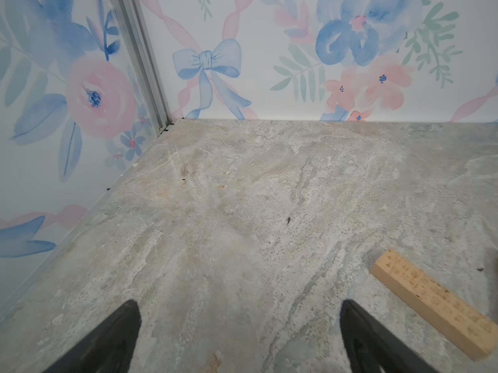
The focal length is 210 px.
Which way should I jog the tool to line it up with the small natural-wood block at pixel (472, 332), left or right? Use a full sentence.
The small natural-wood block at pixel (472, 332) lies to the gripper's right.
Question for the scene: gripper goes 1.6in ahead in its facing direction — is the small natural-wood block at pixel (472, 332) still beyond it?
No.
